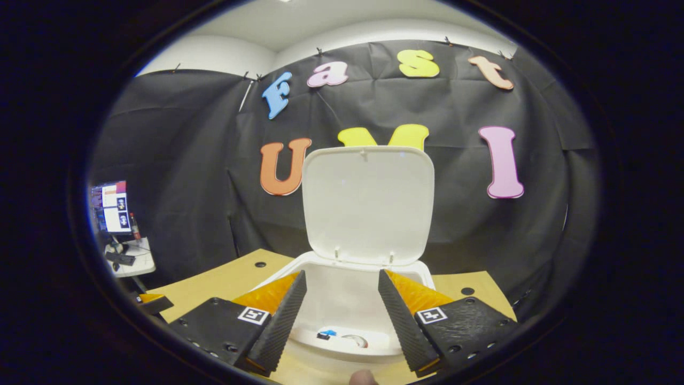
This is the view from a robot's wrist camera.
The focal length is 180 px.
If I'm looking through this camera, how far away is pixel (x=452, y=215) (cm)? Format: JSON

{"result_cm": 49.3}

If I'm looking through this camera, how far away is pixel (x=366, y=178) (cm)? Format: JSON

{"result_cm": 22.7}

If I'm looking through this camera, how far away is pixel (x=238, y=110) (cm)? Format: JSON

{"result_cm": 88.8}

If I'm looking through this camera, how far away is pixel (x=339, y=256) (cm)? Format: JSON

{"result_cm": 26.8}

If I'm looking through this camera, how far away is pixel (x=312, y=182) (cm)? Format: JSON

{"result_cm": 25.1}

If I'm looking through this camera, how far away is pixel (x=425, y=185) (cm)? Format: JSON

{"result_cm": 20.3}

